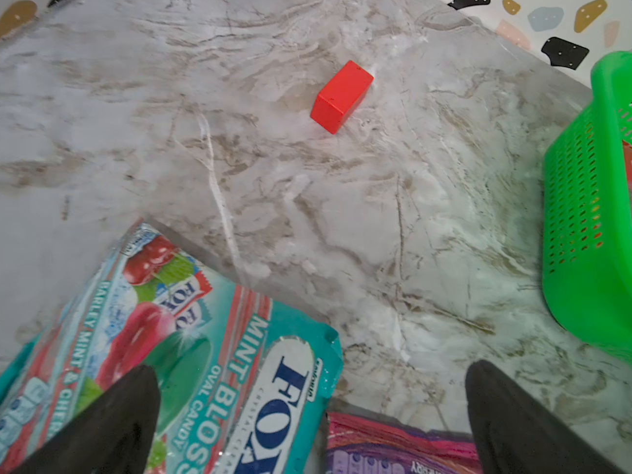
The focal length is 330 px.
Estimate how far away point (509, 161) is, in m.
0.34
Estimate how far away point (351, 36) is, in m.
0.36
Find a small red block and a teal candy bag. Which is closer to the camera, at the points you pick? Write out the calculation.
Small red block: at (340, 95), depth ≈ 27.8 cm
Teal candy bag: at (246, 363), depth ≈ 17.7 cm
Depths: 17.7 < 27.8
Closer: teal candy bag
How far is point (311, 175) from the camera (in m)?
0.27
